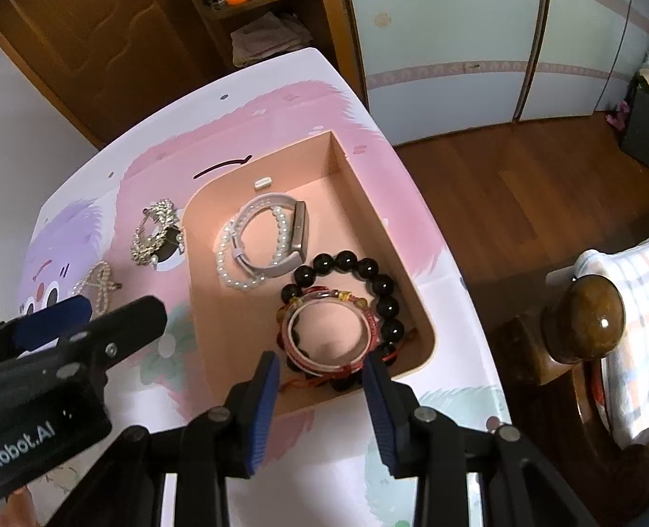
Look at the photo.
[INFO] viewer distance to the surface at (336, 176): 0.245 m
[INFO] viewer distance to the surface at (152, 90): 1.082 m
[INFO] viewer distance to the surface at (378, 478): 0.144 m
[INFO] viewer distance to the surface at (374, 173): 0.242 m
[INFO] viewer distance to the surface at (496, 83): 0.854 m
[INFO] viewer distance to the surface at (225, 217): 0.242 m
